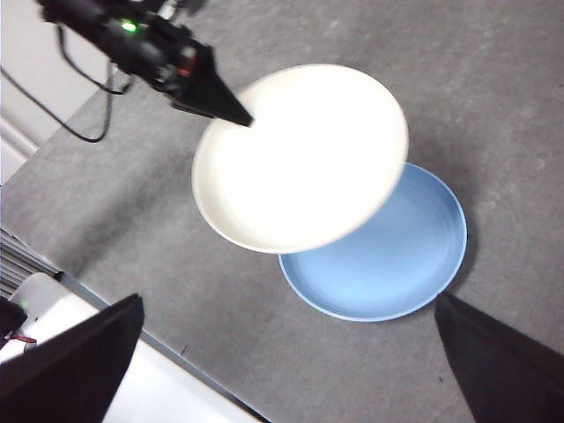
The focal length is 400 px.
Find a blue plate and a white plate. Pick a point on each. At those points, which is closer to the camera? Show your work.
Blue plate: at (389, 256), depth ≈ 42.8 cm
White plate: at (300, 154), depth ≈ 36.9 cm
Depths: 36.9 < 42.8
Closer to the camera: white plate
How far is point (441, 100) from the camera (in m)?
0.528
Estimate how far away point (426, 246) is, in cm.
42.1
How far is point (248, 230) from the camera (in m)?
0.346
